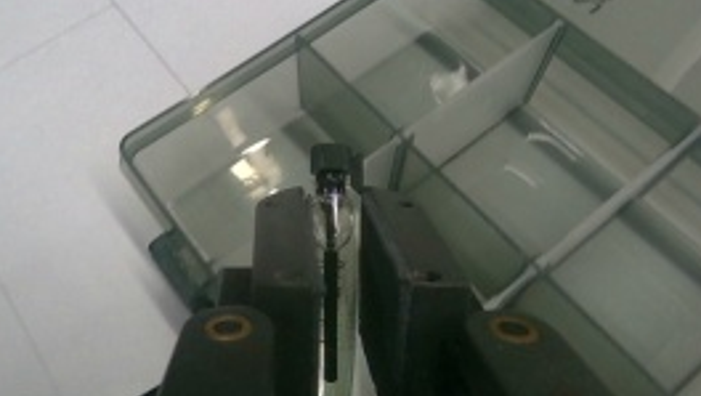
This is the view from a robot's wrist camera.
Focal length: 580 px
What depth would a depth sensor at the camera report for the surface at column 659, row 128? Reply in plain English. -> The range from the camera to the surface at column 659, row 128 is 7.1 inches.
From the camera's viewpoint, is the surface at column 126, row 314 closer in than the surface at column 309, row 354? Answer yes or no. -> No
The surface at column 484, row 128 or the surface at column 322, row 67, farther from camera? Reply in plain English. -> As for the surface at column 484, row 128 and the surface at column 322, row 67, the farther away is the surface at column 484, row 128.
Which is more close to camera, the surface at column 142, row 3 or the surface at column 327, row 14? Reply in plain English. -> From the camera's viewpoint, the closer of the surface at column 142, row 3 and the surface at column 327, row 14 is the surface at column 327, row 14.
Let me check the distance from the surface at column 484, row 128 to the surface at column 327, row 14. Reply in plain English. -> The surface at column 484, row 128 and the surface at column 327, row 14 are 2.7 inches apart.
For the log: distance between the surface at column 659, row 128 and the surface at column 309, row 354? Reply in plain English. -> Between the surface at column 659, row 128 and the surface at column 309, row 354, the distance is 5.7 inches.
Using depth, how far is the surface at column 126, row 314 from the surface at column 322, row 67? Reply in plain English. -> The vector from the surface at column 126, row 314 to the surface at column 322, row 67 has a length of 3.9 inches.
